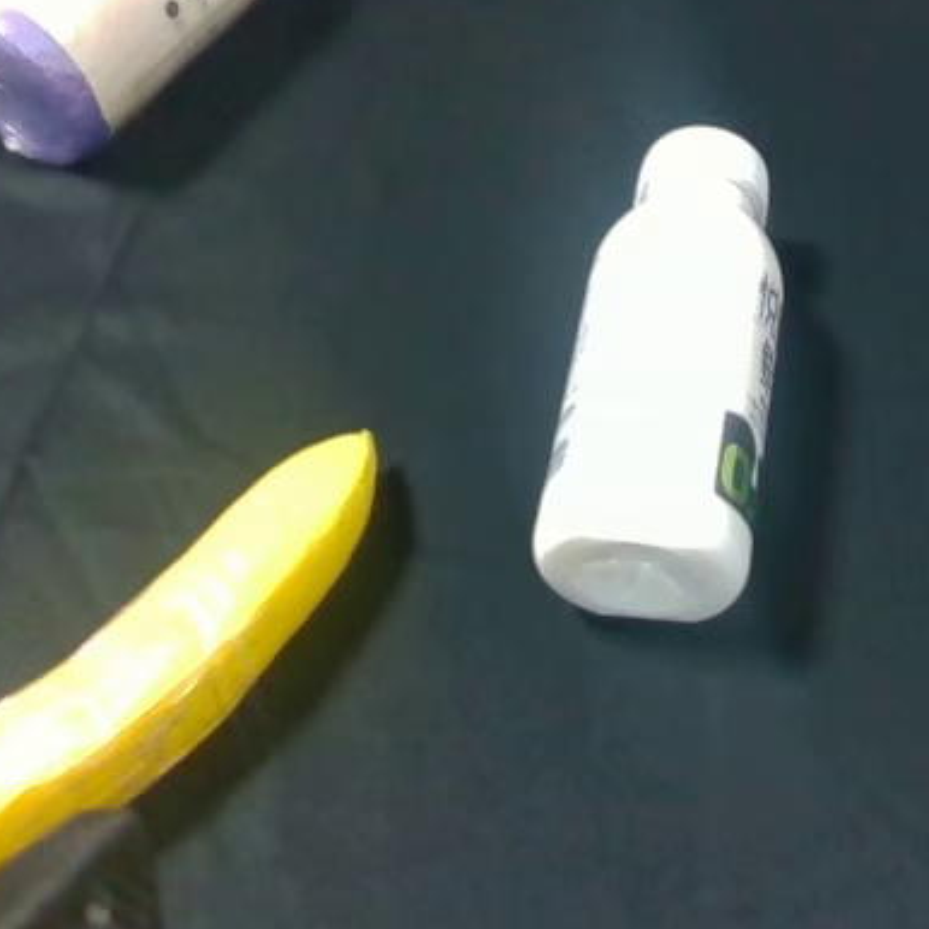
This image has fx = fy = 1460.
Estimate the item at pixel 665,381's real width, not how big it looks in the image. (Unit: mm)

58

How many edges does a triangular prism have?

Nine

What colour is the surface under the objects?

Dark blue-grey

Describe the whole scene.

A white plastic bottle lies on its side on a dark, slightly creased cloth, to the right of a yellow banana that runs off the left edge. Part of a whitish object with a purple end shows in the top left corner, and a dark piece, probably the gripper, is at the bottom left. Bright light leaves glare on the bottle and banana and casts shadows to their right.

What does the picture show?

A white bottle and a banana lie on a dark cloth, with part of a white and purple object in the top left corner.

